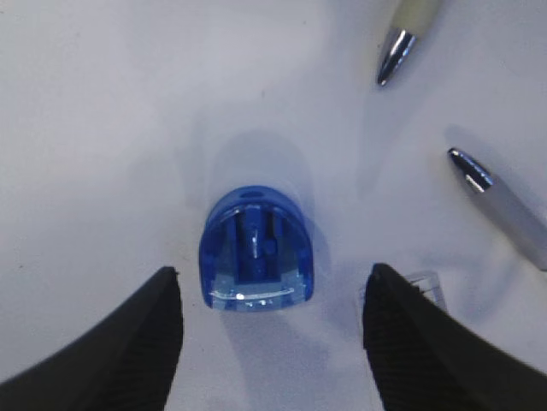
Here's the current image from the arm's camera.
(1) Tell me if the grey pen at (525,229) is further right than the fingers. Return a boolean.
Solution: true
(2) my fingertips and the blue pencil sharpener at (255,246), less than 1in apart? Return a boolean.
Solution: true
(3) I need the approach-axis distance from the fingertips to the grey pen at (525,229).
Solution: approximately 2cm
